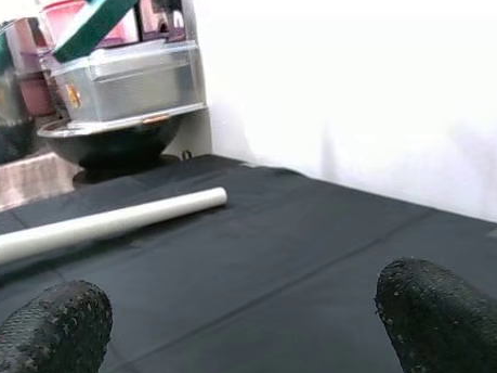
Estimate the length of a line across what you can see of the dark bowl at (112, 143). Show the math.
Real span ≈ 28.6 cm
Edges: (50, 146), (170, 142)
Span in pixels = sqrt((170 - 50)^2 + (146 - 142)^2) = 120 px
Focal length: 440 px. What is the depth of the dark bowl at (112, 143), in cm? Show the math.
Distance = focal length * real span / span in pixels = 440 * 28.6 / 120 = 104.9 cm
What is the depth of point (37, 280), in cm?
54.0
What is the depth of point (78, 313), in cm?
8.4
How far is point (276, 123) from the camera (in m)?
0.834
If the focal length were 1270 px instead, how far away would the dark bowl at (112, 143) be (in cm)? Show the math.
Distance = focal length * real span / span in pixels = 1270 * 28.6 / 120 = 302.7 cm
